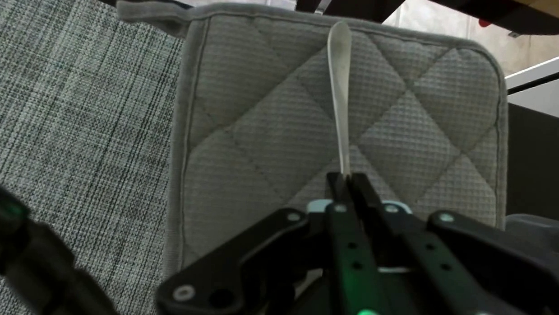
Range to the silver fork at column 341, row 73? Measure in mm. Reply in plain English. About 184 millimetres.
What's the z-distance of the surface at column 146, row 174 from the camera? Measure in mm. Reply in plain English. About 275 millimetres from the camera.
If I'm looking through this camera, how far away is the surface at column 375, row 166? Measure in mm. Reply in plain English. About 192 millimetres.
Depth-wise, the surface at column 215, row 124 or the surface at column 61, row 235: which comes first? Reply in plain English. It's the surface at column 215, row 124.
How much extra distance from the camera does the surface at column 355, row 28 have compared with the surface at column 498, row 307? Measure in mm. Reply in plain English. Just about 122 millimetres.
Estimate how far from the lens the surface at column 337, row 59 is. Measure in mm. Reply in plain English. About 184 millimetres.
